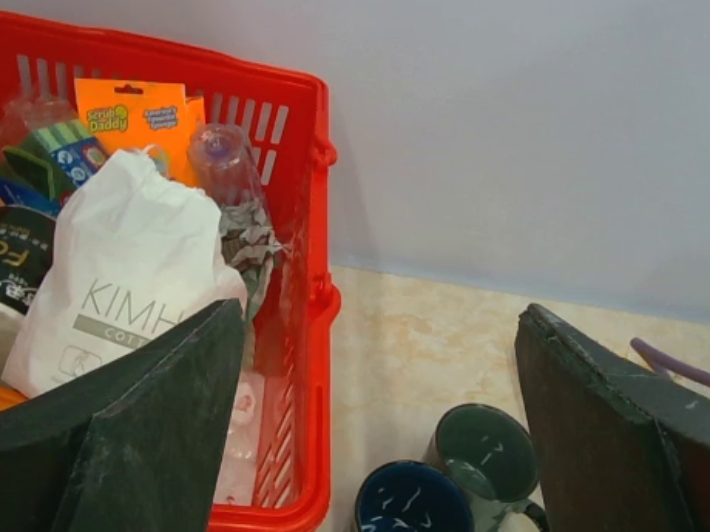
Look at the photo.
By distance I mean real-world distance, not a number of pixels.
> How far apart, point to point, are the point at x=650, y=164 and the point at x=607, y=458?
roughly 26.7 inches
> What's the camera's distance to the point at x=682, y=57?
About 23.3 inches.
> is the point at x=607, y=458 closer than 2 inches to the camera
No
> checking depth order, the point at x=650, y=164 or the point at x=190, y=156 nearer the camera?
The point at x=190, y=156, I think.
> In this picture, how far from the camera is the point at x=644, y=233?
Approximately 29.3 inches.
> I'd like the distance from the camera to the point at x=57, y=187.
Approximately 19.4 inches.
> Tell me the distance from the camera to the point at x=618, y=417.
I'd estimate 3.3 inches.
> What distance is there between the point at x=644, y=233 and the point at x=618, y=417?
About 29.1 inches apart.
